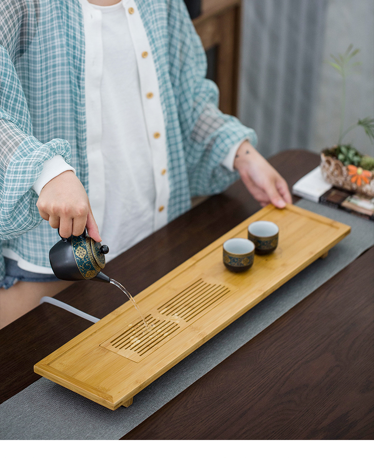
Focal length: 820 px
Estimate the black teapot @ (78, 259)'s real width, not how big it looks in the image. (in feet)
0.3 ft

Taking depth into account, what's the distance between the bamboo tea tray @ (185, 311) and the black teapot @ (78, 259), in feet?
0.8 ft

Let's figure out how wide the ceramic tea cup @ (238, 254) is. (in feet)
0.2 ft

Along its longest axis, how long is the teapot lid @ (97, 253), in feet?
0.2 ft

